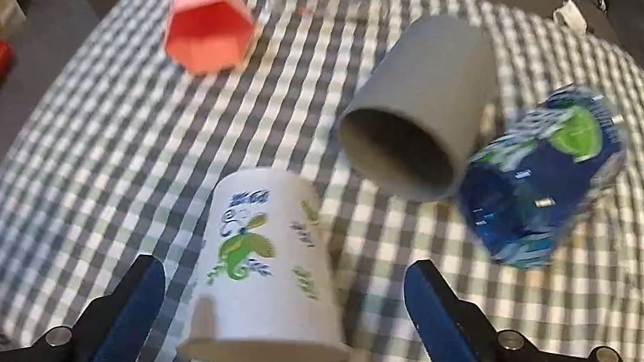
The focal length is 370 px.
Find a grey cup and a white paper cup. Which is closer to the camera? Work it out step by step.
Grey cup: pixel (388, 141), depth ≈ 22.3 cm
White paper cup: pixel (263, 300), depth ≈ 12.5 cm
Comparison: 12.5 < 22.3
Answer: white paper cup
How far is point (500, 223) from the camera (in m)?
0.167
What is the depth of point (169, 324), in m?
0.182
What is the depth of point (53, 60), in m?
1.152
